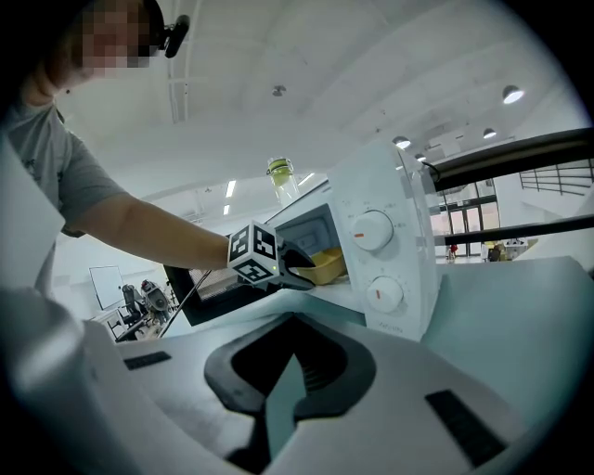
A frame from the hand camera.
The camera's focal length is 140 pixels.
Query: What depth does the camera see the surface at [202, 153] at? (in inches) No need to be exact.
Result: 71in
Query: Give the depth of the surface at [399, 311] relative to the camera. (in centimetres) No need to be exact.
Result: 13cm
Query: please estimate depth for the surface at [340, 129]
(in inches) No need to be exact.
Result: 132in
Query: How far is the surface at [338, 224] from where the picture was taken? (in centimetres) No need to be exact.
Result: 21cm
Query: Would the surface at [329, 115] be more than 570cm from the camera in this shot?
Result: No
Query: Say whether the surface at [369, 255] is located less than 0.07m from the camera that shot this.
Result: No
